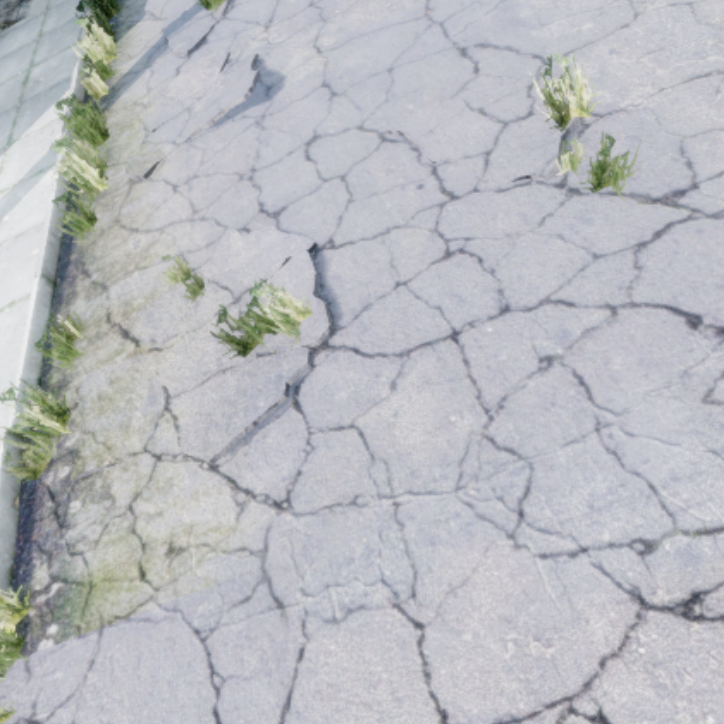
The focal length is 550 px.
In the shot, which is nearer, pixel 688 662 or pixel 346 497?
pixel 688 662

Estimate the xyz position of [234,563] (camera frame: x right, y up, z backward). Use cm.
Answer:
(-65, -104, -289)

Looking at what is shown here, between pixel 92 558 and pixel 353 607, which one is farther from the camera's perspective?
pixel 92 558

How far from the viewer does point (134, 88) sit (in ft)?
21.0

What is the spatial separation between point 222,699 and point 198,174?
4092 mm

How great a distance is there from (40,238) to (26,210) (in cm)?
65

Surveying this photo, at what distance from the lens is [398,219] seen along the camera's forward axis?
12.3ft

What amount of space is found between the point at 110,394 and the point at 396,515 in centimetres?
225

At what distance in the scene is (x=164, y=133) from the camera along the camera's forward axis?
5.59 metres

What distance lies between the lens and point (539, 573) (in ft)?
7.64

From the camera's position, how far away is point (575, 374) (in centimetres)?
272

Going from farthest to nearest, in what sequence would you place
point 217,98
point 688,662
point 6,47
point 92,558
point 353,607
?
point 6,47
point 217,98
point 92,558
point 353,607
point 688,662

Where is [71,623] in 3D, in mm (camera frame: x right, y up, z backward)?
(-1569, -1417, -3064)

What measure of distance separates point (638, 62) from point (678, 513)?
3099mm

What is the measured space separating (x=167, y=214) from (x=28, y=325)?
1.41 meters

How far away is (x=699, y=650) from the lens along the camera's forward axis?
6.54ft

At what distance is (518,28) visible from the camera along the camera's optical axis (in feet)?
14.4

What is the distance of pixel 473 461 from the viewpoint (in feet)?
8.81

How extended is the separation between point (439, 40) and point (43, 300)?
3972mm

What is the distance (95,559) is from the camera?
322 cm

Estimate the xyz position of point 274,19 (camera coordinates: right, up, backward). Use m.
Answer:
(-0.94, 3.73, -6.04)

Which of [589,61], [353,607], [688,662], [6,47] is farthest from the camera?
[6,47]

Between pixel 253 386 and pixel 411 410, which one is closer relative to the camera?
pixel 411 410
